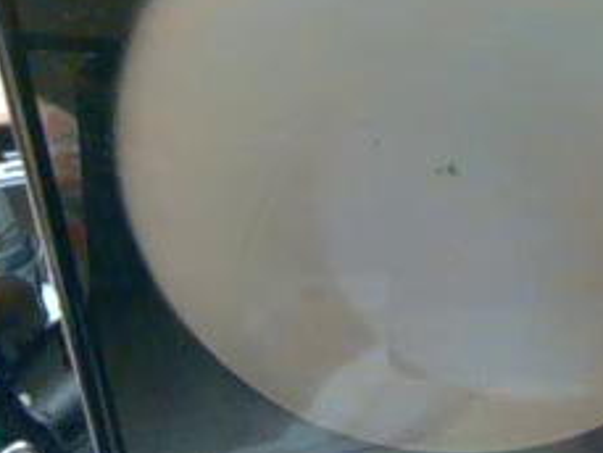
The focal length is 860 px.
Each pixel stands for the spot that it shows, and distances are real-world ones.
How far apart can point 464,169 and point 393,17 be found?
1.3cm

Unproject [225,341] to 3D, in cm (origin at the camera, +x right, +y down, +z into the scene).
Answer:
(-0.7, 1.0, 8.1)

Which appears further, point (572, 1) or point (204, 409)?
point (204, 409)

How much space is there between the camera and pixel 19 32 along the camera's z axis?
72 mm

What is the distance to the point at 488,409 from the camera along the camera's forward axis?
7.9 centimetres

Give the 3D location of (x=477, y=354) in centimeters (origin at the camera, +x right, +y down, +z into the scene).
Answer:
(1.6, 1.2, 7.6)

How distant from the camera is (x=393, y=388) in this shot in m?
0.080

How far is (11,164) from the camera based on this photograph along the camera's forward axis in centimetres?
66.8

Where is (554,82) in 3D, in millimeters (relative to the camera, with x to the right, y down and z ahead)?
(19, -11, 64)

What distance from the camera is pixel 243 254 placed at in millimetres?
76

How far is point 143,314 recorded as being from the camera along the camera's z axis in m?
0.082

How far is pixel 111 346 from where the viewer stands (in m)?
0.084

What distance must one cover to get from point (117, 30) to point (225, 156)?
13 millimetres

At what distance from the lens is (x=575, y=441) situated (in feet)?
0.260

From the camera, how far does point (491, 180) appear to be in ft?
0.224

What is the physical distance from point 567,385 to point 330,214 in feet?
0.089

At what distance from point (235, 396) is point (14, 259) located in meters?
0.574

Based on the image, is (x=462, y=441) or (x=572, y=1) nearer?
(x=572, y=1)

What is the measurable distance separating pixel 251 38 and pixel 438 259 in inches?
0.93
